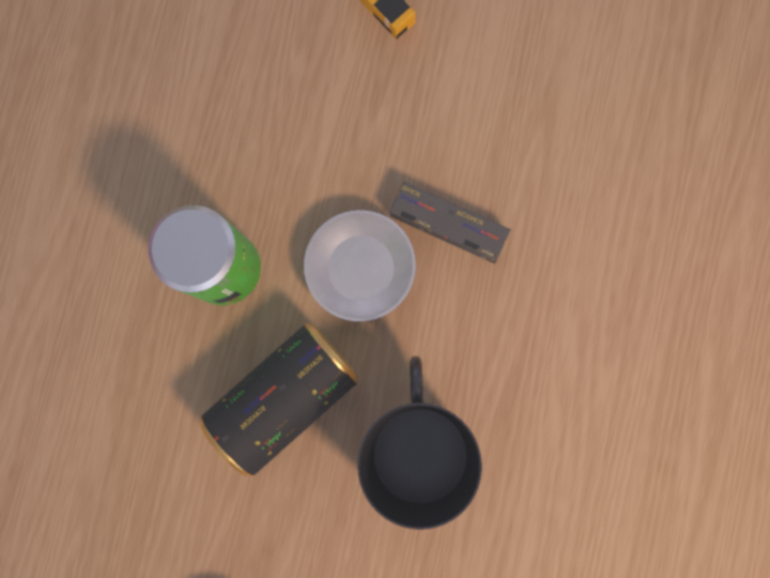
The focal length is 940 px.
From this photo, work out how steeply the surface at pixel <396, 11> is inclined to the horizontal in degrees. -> 0
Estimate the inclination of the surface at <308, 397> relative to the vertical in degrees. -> 59
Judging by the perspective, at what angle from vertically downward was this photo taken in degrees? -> 7
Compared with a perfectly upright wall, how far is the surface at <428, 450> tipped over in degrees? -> 90
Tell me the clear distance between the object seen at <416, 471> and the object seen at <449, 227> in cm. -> 10.5
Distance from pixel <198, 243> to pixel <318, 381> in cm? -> 14.5
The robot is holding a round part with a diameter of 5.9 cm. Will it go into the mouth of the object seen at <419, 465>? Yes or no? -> yes
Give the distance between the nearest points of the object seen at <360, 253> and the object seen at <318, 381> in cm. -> 1.6
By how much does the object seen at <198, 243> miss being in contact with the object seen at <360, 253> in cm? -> 4.0
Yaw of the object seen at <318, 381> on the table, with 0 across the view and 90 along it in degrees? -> 42
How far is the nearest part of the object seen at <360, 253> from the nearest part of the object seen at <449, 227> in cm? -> 0.5
